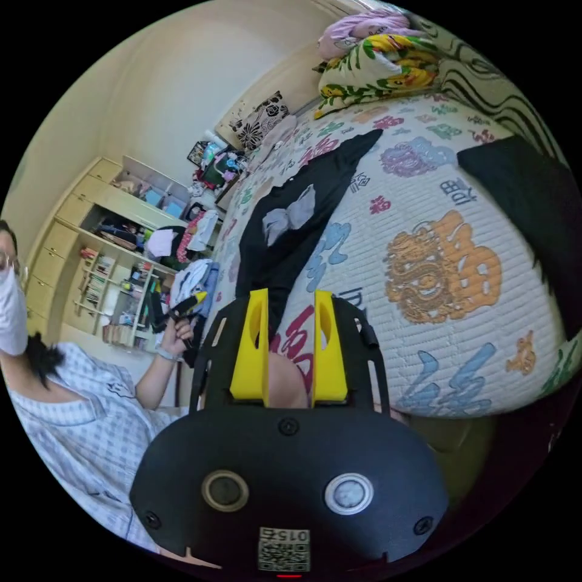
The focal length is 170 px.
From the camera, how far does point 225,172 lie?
1.35 metres

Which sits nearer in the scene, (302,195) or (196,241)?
(302,195)

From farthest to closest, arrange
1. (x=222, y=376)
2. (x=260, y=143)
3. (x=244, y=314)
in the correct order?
(x=260, y=143) > (x=244, y=314) > (x=222, y=376)

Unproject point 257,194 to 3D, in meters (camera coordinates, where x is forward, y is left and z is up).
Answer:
(0.718, 0.156, 0.470)

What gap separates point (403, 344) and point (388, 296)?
6.4cm

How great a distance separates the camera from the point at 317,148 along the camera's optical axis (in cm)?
48.1

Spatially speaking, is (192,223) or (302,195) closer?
(302,195)

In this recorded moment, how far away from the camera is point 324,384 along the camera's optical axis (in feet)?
0.20

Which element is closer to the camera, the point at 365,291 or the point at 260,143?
the point at 365,291

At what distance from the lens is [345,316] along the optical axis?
93 mm

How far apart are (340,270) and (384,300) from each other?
0.09 meters

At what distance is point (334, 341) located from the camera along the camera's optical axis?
0.08 meters

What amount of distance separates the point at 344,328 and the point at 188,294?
2.035ft

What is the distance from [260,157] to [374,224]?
122.5 cm

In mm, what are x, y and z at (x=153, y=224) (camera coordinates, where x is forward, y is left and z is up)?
(1618, 1740, 887)

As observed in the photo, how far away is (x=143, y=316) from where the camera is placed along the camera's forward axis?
1519 mm

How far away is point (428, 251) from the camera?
0.17 m

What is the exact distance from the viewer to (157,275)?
1.73m

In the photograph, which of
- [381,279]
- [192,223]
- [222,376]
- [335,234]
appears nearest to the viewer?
[222,376]

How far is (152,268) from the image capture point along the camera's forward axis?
5.344 ft

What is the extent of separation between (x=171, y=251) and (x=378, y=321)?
173.6 cm

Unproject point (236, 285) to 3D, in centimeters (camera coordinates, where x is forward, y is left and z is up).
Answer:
(48.4, 15.9, 2.7)

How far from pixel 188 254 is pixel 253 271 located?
113.1cm
